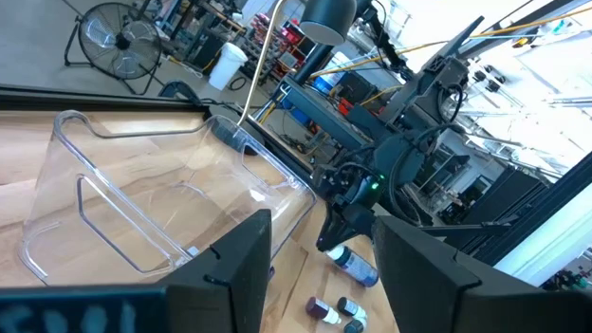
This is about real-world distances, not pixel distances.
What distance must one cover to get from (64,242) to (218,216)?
7.51 inches

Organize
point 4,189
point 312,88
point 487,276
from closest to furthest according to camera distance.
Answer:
point 487,276, point 4,189, point 312,88

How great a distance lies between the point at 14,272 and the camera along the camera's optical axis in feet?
0.70

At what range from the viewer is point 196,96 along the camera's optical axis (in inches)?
26.25

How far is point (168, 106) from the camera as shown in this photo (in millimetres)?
582

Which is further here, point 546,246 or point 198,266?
point 546,246

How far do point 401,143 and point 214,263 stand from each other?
1.258 ft

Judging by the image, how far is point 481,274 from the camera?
0.06 meters

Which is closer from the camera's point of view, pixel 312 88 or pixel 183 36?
pixel 312 88

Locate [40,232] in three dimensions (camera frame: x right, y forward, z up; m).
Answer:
(-0.209, 0.249, -0.054)

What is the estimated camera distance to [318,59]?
46.73 inches

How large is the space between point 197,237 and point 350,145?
72.6cm

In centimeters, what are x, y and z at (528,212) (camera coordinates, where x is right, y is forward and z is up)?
(53.5, 69.5, -10.7)

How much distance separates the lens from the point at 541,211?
0.68 m

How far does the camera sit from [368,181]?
0.43 meters

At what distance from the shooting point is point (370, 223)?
0.42 metres

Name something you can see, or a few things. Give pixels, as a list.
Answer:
- fan (111, 40)

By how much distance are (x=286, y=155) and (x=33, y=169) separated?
577 mm
